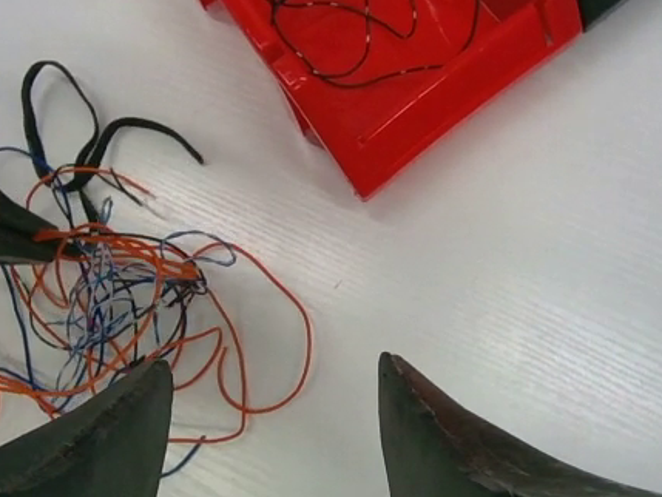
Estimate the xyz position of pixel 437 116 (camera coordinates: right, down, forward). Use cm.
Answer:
(4.5, -5.6, 26.8)

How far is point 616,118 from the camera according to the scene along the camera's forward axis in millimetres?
297

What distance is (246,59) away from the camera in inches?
12.66

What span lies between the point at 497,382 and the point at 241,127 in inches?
7.00

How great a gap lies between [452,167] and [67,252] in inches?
7.48

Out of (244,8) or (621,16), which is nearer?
(244,8)

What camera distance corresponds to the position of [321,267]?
0.300 metres

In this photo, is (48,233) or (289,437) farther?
(289,437)

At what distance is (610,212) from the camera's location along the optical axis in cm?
29.0

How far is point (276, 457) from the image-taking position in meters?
0.287

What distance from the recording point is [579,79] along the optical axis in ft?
0.991

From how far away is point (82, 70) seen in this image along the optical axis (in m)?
0.331

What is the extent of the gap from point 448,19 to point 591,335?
0.547ft

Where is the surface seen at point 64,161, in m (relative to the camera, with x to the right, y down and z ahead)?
(-0.144, -0.047, 0.323)

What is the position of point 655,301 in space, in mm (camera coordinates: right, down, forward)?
(146, 24, 282)

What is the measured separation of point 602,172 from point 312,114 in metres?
0.144

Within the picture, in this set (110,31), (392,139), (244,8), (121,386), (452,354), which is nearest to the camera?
(121,386)

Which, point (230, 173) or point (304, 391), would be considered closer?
point (304, 391)

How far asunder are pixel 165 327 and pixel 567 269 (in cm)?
19.5

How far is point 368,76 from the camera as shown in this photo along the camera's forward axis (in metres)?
0.311

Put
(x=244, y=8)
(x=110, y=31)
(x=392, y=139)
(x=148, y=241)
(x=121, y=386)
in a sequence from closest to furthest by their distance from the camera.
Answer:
(x=121, y=386) < (x=244, y=8) < (x=392, y=139) < (x=148, y=241) < (x=110, y=31)

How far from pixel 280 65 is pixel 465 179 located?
0.112 meters

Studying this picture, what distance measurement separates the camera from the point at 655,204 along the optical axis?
0.289 metres
